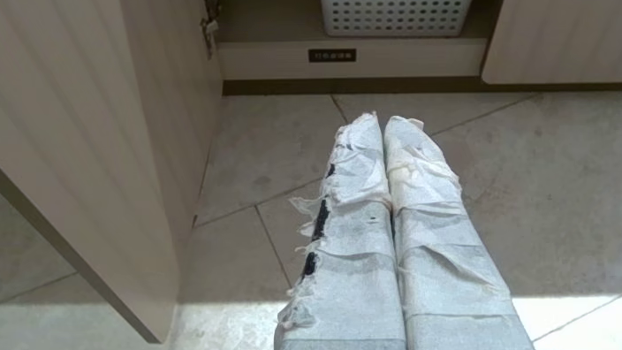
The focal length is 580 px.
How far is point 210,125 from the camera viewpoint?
0.825m

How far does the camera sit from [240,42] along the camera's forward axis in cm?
86.0

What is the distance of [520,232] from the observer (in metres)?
0.796

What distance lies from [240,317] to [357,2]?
47.8 cm

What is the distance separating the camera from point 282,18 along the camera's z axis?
927mm

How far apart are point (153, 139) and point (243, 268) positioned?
26.3cm

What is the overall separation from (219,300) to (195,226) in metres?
0.118

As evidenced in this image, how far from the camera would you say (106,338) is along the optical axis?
74.4 centimetres

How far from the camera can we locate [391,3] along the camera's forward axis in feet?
2.763

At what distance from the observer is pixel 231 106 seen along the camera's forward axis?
3.087ft

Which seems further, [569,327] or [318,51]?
[318,51]

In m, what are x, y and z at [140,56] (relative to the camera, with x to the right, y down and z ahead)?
(-0.163, -0.114, 0.556)

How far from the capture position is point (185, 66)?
702mm

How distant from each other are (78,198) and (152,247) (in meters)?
0.185

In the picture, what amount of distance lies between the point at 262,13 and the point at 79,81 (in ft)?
1.793

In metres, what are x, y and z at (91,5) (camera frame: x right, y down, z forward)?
(-0.171, -0.132, 0.453)

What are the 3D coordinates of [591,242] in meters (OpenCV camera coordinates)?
(0.390, 0.094, 0.781)

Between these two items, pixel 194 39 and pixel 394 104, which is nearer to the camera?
pixel 194 39

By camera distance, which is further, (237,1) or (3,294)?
(237,1)

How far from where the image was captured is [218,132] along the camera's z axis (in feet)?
3.014

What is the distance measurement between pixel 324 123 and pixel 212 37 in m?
0.221
